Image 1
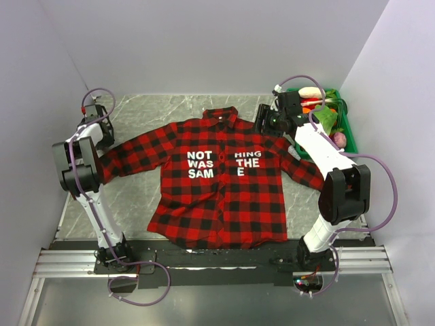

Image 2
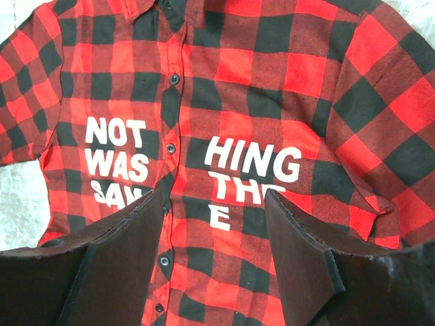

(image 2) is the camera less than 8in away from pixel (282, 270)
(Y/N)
Y
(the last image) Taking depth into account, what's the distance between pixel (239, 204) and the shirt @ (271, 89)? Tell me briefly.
I get 5.2in.
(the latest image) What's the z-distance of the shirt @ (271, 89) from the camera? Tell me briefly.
Looks like 10.8in.
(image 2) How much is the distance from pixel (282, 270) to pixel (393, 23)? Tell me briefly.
Approximately 9.4in.
